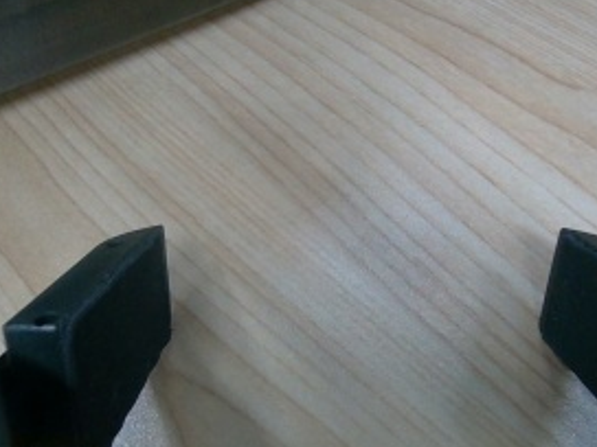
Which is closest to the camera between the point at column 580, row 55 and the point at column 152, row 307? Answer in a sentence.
Comparing how far the point at column 580, row 55 and the point at column 152, row 307 are from the camera, the nearer is the point at column 152, row 307.
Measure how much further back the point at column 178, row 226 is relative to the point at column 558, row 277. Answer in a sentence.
How much farther the point at column 178, row 226 is than the point at column 558, row 277 from the camera: 3.0cm.
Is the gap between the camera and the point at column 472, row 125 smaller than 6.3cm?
Nope.
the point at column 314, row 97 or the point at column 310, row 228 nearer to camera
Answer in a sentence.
Weighing the point at column 314, row 97 against the point at column 310, row 228 for camera distance, the nearer is the point at column 310, row 228.
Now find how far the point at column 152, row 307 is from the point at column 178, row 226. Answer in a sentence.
As the crow flies, the point at column 178, row 226 to the point at column 152, row 307 is 3.4cm.
